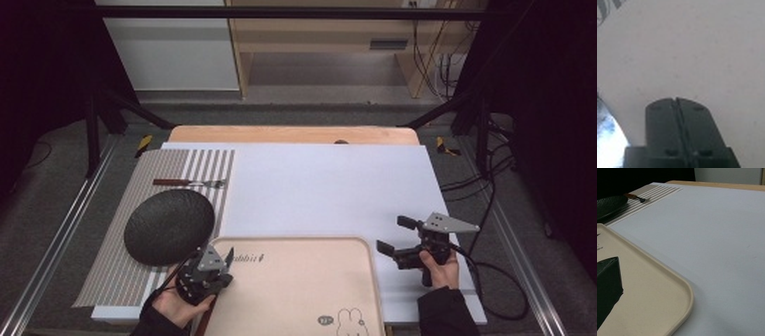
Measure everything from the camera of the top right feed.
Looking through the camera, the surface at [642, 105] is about 118 millimetres away.
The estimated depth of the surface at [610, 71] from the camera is 121 millimetres.
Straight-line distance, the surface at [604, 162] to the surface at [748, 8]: 76 millimetres.
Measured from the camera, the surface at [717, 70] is 126 millimetres away.
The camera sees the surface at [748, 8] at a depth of 135 millimetres.
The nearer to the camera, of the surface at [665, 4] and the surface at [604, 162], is the surface at [604, 162].
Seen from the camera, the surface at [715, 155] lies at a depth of 77 millimetres.
